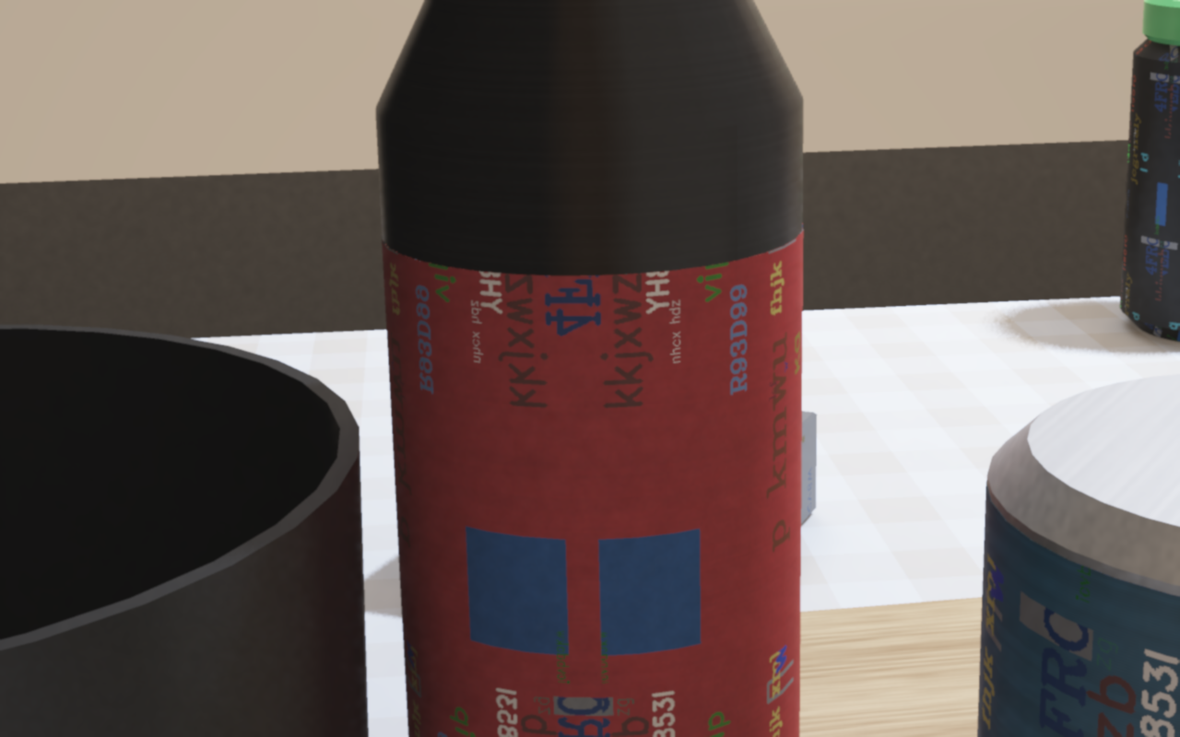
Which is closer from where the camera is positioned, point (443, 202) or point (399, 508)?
point (443, 202)

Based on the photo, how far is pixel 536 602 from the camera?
0.985 feet

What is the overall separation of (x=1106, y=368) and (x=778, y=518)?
383 millimetres

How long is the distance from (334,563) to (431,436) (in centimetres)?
3.1

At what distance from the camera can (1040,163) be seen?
15.342 ft

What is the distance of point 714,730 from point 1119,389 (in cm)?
11.0

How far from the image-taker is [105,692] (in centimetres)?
23.9

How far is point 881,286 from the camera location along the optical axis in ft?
11.62

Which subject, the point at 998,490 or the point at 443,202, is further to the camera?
the point at 443,202

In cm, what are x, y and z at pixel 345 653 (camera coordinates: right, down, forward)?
(-3.6, 4.2, 28.8)

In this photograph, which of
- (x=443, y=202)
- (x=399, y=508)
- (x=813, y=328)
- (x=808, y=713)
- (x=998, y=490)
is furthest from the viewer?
(x=813, y=328)

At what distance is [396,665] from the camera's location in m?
0.45

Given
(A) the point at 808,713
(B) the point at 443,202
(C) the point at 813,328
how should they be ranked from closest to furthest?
(B) the point at 443,202, (A) the point at 808,713, (C) the point at 813,328

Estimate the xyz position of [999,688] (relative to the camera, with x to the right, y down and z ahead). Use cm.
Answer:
(4.2, 3.3, 20.2)

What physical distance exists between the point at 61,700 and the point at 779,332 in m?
0.12

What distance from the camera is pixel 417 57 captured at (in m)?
0.30

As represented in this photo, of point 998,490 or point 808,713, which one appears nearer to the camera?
point 998,490

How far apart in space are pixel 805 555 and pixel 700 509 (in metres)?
0.21

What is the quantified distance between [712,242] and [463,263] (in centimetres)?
3.7

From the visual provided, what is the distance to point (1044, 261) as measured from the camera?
3.71 meters

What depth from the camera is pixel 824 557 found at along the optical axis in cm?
50.6

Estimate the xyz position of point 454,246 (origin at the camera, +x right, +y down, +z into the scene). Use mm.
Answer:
(-20, -18, 290)

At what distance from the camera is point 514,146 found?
0.922 ft
